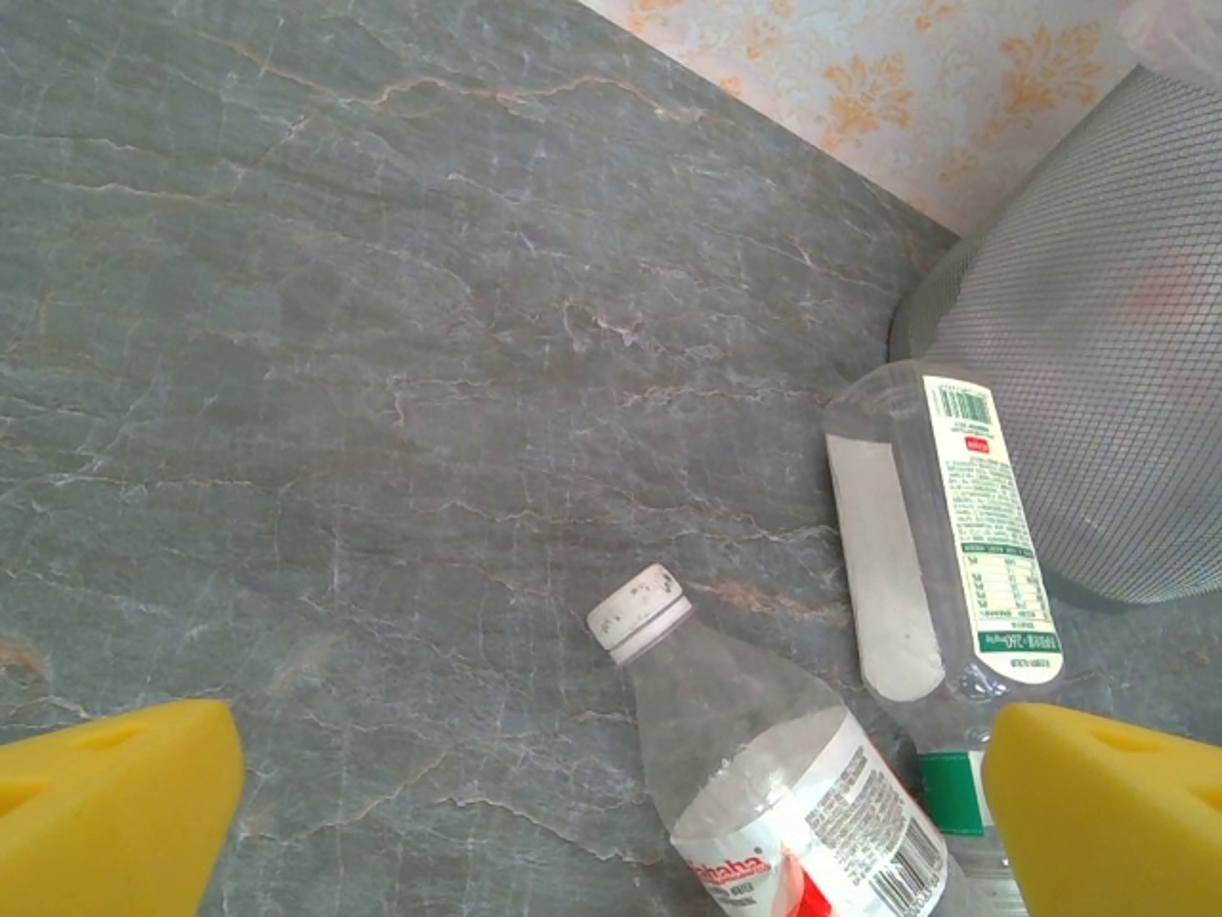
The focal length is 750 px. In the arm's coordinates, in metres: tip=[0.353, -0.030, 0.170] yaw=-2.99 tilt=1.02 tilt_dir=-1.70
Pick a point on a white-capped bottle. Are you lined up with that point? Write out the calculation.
White-capped bottle: pixel (778, 801)
Going straight down, the gripper lands at: (397, 816)
Offset right in the image ≈ 0.092 m
Offset up in the image ≈ 0.002 m
Image right, in the arm's axes = (cos(yaw), sin(yaw)) = (cos(-2.99), sin(-2.99)) = (-0.989, -0.151)
Image up, in the arm's axes = (-sin(yaw), cos(yaw)) = (0.151, -0.989)
Move = offset right · image right + offset up · image up = 0.092 · (-0.989, -0.151) + 0.002 · (0.151, -0.989) = (-0.091, -0.016) m
Target = tip + move = (0.353, -0.030) + (-0.091, -0.016) = (0.262, -0.046) m
Distance to move = √((-0.091)² + (-0.016)²) = 0.092 m
Lined up (within 0.02 m)? 0.092 ≥ 0.02, so no
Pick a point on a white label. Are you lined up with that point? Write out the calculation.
White label: pixel (1016, 640)
Going straight down, the gripper lands at: (397, 816)
Offset right in the image ≈ 0.195 m
Offset up in the image ≈ 0.056 m
Image right, in the arm's axes = (cos(yaw), sin(yaw)) = (cos(-2.99), sin(-2.99)) = (-0.989, -0.151)
Image up, in the arm's axes = (-sin(yaw), cos(yaw)) = (0.151, -0.989)
Move = offset right · image right + offset up · image up = 0.195 · (-0.989, -0.151) + 0.056 · (0.151, -0.989) = (-0.184, -0.085) m
Target = tip + move = (0.353, -0.030) + (-0.184, -0.085) = (0.169, -0.115) m
Distance to move = √((-0.184)² + (-0.085)²) = 0.203 m
Lined up (within 0.02 m)? 0.203 ≥ 0.02, so no
